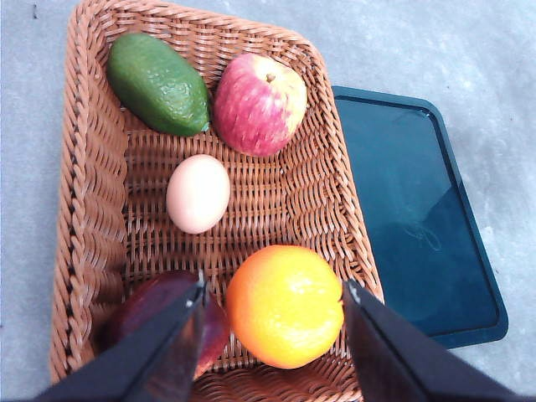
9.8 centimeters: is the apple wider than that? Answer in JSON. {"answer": false}
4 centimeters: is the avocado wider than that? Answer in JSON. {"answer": true}
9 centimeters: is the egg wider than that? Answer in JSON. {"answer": false}
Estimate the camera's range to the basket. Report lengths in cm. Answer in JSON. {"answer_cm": 21.9}
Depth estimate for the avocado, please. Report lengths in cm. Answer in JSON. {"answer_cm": 26.4}
